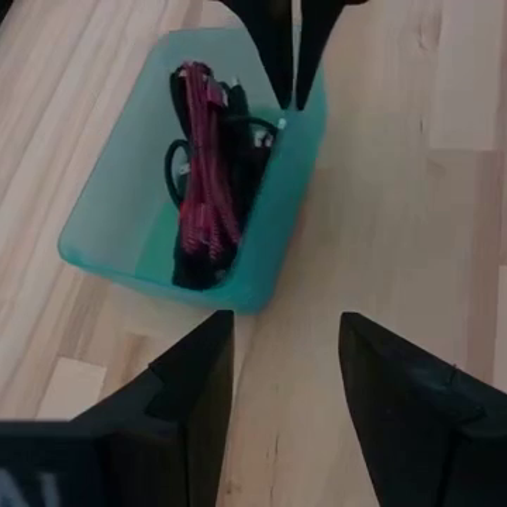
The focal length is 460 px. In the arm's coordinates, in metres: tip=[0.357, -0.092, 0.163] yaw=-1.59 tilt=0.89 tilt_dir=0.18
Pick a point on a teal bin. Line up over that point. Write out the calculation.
Teal bin: pixel (117, 237)
Where the gripper would land: (343, 438)
Gap right in the picture: about -0.147 m
Gap up in the picture: about 0.140 m
Picture right, in the arm's axes = (cos(yaw), sin(yaw)) = (cos(-1.59), sin(-1.59)) = (-0.019, -1.000)
Picture up, in the arm's axes = (-sin(yaw), cos(yaw)) = (1.000, -0.019)
Move = gap right * picture right + gap up * picture up = -0.147 * (-0.019, -1.000) + 0.140 * (1.000, -0.019) = (0.143, 0.144) m
Goal = tip + move = (0.357, -0.092) + (0.143, 0.144) = (0.500, 0.052) m
Distance to move = sqrt(0.143^2 + 0.144^2) = 0.203 m
Already lined up (within 0.02 m)? 0.203 >= 0.02, so no
